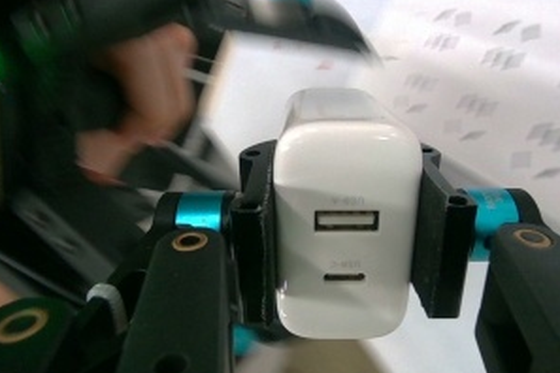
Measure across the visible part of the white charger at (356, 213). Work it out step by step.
Actual size ≈ 3.1 cm
Edge pixels: (278, 213), (415, 213)
Size in the image = 415 - 278 = 137 px
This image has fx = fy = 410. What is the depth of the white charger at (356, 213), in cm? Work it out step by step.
Distance from the camera = focal length · actual size / size in the image = 410 · 3.1 / 137 = 9.3 cm
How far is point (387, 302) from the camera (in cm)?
9.8
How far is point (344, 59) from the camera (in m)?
0.34
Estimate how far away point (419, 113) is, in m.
0.23
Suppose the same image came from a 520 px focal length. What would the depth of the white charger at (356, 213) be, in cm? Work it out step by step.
Distance from the camera = focal length · actual size / size in the image = 520 · 3.1 / 137 = 11.8 cm
